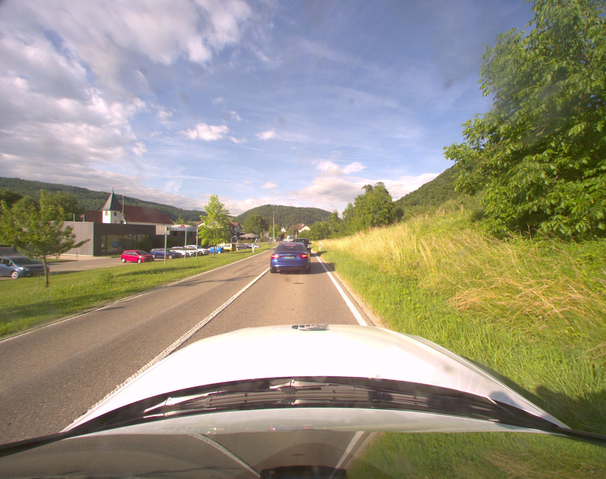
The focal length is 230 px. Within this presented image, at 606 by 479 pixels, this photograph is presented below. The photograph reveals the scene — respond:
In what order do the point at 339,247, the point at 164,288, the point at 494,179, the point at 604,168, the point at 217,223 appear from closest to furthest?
the point at 604,168, the point at 164,288, the point at 494,179, the point at 339,247, the point at 217,223

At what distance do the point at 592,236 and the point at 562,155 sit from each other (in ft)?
6.78

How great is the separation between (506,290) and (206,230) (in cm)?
2970

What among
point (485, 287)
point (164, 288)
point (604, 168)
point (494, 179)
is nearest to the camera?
point (485, 287)

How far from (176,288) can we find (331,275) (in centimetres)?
569

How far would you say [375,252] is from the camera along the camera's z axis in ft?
36.4

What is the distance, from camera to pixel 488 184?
8335mm

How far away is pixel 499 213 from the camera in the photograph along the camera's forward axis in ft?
22.9

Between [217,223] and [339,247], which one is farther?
[217,223]

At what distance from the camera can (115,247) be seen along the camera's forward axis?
36.9 meters

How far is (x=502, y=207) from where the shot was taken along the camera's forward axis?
6.95 m

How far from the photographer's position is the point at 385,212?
35.2 meters

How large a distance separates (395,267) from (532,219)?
4.31 meters

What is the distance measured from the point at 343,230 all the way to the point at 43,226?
29633 mm

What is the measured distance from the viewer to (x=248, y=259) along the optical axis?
17.4 metres

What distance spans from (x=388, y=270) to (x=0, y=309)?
1223 cm

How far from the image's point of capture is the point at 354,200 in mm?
40861

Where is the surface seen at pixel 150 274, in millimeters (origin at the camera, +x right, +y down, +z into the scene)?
(-8445, 1940, 12241)

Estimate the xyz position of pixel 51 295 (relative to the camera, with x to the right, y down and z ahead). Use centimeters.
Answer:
(-901, 200, 798)

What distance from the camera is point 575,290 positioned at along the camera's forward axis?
3.19 meters

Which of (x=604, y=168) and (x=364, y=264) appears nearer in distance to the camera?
(x=604, y=168)

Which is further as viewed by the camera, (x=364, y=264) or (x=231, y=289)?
(x=364, y=264)

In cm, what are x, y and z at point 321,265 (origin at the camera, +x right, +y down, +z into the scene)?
(78, 154, 1286)
